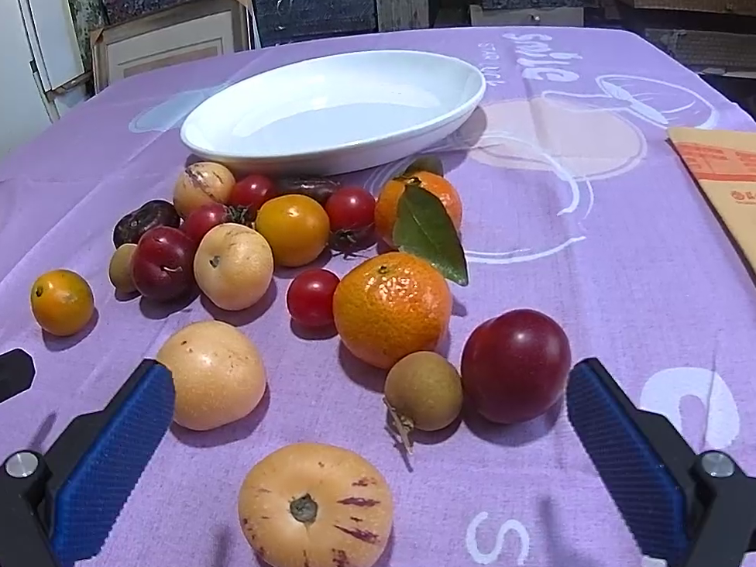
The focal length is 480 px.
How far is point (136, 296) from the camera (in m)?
0.255
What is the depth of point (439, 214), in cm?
21.0
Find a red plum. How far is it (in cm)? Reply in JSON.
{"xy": [517, 364], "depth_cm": 14.8}
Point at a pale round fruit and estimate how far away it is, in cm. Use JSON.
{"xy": [213, 377], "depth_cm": 16.3}
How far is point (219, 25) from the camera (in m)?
1.350
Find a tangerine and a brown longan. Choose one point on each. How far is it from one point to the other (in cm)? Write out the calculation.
Tangerine: at (392, 310), depth: about 17.5 cm
Brown longan: at (424, 390), depth: about 15.8 cm
Offset in the image plane: about 2.8 cm
Depth offset = 17.5 - 15.8 = 1.7 cm
Total distance = sqrt(offset in the image plane^2 + depth offset^2) = sqrt(2.8^2 + 1.7^2) = 3.3 cm
